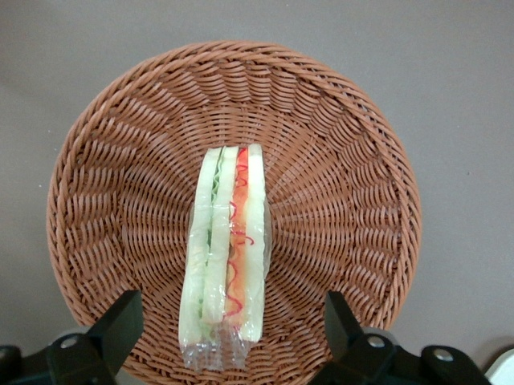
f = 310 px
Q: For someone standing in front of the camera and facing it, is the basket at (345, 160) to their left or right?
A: left
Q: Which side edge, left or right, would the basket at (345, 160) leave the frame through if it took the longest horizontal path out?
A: left
